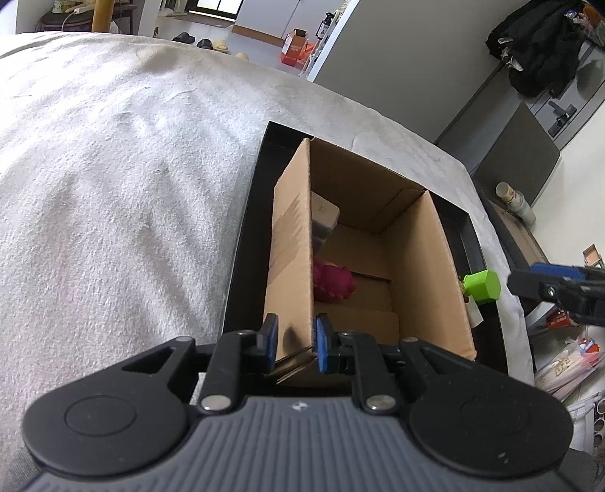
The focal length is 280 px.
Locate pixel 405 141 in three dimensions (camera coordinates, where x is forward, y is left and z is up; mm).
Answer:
(640, -272, 284)

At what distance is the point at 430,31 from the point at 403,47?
0.641 ft

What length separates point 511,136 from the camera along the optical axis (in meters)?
0.719

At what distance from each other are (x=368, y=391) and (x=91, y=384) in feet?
0.243

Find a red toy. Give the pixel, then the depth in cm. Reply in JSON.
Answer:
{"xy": [333, 282], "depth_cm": 24.7}

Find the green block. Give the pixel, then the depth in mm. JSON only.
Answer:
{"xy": [482, 286], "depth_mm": 356}

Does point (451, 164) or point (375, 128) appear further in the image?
point (451, 164)

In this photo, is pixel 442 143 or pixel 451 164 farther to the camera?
pixel 442 143

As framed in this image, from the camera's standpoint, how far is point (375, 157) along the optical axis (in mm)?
527

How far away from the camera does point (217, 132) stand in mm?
370

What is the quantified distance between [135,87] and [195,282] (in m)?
0.399

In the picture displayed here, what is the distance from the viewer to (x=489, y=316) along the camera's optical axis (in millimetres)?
375

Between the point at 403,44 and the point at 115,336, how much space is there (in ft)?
5.658

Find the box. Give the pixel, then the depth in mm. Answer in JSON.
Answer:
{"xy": [291, 235], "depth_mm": 198}

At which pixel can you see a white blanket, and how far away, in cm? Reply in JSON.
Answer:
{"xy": [114, 170], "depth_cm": 26.0}

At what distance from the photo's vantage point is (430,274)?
0.802 feet

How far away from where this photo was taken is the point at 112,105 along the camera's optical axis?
0.322m

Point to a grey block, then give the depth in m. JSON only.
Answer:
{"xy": [323, 218], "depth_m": 0.262}

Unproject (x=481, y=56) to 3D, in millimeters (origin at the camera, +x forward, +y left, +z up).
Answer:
(1088, -1089, 1166)

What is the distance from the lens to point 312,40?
5.959ft

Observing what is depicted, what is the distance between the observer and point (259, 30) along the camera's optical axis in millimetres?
2034

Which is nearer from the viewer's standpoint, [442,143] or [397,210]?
[397,210]
